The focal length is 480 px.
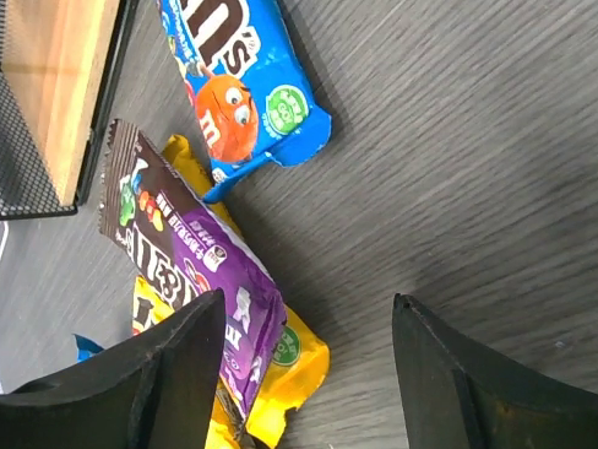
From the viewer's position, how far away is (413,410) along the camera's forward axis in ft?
0.368

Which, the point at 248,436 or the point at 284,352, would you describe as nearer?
the point at 284,352

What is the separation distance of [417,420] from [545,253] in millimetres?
53

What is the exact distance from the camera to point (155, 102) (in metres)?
0.254

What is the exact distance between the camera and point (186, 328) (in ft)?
0.357

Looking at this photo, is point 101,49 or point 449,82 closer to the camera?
point 449,82

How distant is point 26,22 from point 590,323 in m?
0.377

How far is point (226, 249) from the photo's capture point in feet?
0.547

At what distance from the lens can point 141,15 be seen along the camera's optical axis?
25.2cm

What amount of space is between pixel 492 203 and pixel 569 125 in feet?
0.087

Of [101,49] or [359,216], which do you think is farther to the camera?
[101,49]

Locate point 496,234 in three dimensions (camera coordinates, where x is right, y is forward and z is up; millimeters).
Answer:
(54, 128, -3)

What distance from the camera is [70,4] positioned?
27.8 centimetres

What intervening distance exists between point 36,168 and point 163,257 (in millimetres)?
245

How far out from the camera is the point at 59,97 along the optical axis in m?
0.312

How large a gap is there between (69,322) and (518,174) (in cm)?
40.3

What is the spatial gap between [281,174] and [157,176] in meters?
0.051

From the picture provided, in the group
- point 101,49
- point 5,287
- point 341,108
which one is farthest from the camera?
point 5,287

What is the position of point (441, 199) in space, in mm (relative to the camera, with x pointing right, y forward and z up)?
(42, 139, 7)

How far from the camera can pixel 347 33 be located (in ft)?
0.515

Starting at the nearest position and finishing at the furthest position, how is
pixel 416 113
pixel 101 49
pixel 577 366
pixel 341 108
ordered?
pixel 577 366
pixel 416 113
pixel 341 108
pixel 101 49

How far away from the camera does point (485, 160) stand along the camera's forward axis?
12.8 centimetres

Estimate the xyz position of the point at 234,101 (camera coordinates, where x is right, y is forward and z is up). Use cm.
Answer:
(-2.3, 17.2, 4.3)
